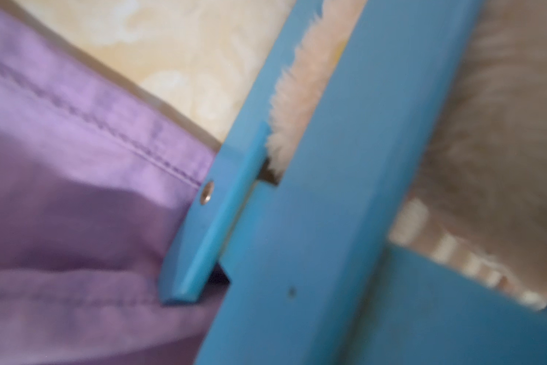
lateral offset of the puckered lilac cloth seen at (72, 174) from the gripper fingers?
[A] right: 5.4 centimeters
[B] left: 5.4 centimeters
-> [B]
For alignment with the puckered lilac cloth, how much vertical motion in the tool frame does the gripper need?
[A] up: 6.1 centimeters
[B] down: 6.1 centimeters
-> [A]
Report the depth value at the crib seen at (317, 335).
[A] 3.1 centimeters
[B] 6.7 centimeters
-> [A]
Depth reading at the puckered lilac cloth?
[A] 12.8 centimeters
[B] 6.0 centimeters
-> [B]
